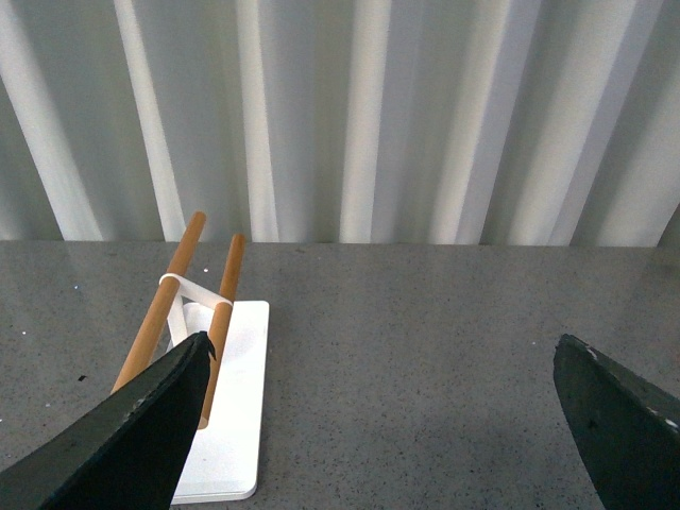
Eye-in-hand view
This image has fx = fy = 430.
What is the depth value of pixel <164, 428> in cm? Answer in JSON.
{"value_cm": 7.9}
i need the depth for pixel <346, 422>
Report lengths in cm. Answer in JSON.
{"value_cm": 39.9}
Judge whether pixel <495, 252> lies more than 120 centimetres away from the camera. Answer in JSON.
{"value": false}
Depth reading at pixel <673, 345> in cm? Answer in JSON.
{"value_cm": 51.5}
